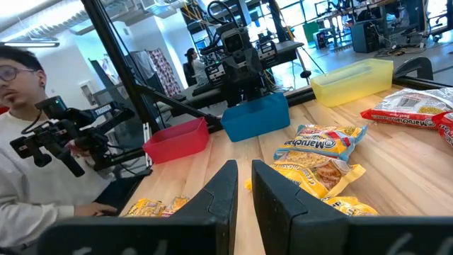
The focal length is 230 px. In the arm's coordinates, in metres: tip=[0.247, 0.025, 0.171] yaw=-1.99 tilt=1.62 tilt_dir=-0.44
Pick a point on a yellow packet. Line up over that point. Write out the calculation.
Yellow packet: pixel (321, 173)
Spot straight below the gripper: below the image
Gap right in the image ≈ 0.082 m
Gap up in the image ≈ 0.187 m
Image right, in the arm's axes = (cos(yaw), sin(yaw)) = (cos(-1.99), sin(-1.99)) = (-0.407, -0.913)
Image up, in the arm's axes = (-sin(yaw), cos(yaw)) = (0.913, -0.407)
Move = gap right × image right + gap up × image up = 0.082 × (-0.407, -0.913) + 0.187 × (0.913, -0.407) = (0.137, -0.151) m
Target = tip + move = (0.247, 0.025) + (0.137, -0.151) = (0.384, -0.126) m
Distance to move = √(0.137² + (-0.151)²) = 0.204 m
Lined up before moving (within 0.02 m)? 0.204 ≥ 0.02, so no
